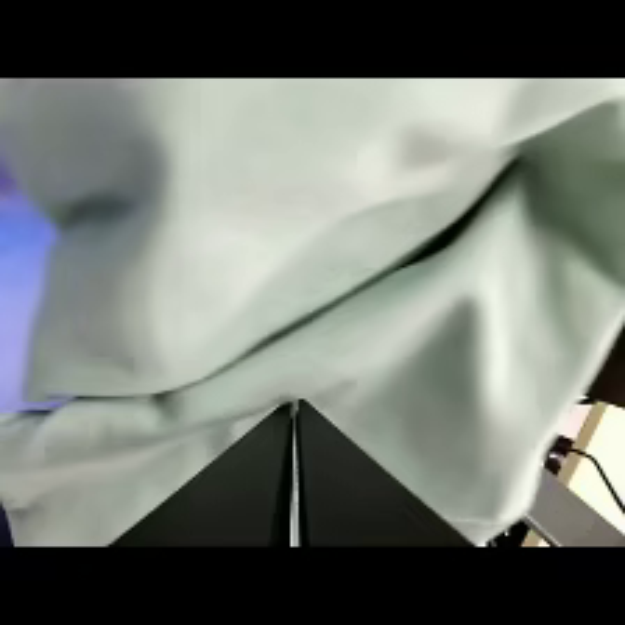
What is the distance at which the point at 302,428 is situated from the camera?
146 mm

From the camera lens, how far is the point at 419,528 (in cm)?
10.5

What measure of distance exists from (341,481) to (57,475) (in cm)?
11.2

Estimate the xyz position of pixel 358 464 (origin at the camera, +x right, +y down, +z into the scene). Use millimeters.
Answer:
(13, 27, 129)

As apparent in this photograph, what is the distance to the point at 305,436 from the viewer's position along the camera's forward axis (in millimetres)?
142

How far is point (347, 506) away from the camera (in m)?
0.114

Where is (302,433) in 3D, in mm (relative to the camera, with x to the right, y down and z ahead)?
(2, 24, 143)

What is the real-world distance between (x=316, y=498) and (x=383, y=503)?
12 millimetres

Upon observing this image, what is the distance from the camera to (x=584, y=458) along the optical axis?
74.8 cm

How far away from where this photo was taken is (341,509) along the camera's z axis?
0.370 feet

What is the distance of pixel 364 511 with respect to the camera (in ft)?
0.366

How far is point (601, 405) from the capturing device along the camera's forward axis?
2.471ft

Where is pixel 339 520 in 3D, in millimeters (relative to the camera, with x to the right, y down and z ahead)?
(8, 32, 109)

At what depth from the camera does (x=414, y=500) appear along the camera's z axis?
11.4cm
